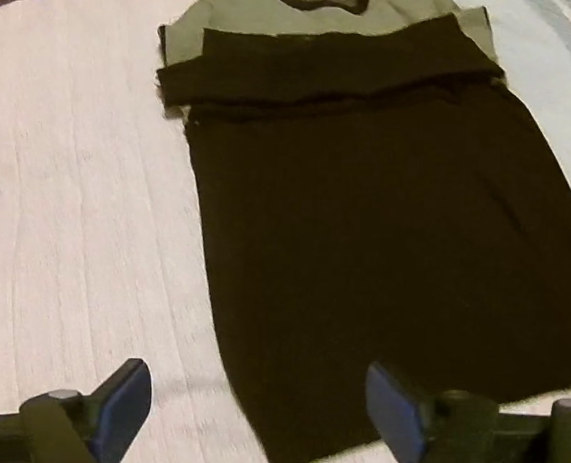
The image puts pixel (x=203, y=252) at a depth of four hundred seventy-two millimetres.
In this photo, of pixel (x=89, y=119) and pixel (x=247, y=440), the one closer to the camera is pixel (x=247, y=440).
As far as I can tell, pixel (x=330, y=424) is three hundred ninety-five millimetres from the camera.
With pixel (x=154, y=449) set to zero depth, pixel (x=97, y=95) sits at one hundred ninety-six millimetres.
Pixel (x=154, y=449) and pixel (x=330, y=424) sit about one hundred thirty-seven millimetres from each other.
